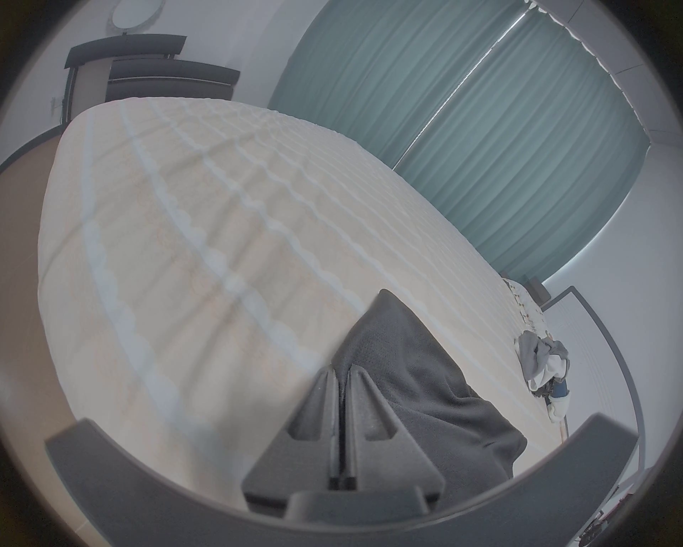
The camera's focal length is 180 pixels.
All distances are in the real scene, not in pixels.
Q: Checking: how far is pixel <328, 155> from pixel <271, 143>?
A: 20.4 centimetres
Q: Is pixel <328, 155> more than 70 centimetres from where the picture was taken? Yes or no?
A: no
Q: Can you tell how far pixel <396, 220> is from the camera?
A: 40.1 centimetres
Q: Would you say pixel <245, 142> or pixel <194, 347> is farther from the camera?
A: pixel <245, 142>
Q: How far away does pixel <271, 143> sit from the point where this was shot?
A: 32.1 centimetres
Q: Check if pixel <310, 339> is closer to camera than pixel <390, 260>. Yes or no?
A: yes
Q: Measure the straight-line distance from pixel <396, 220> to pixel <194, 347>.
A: 41.4 centimetres
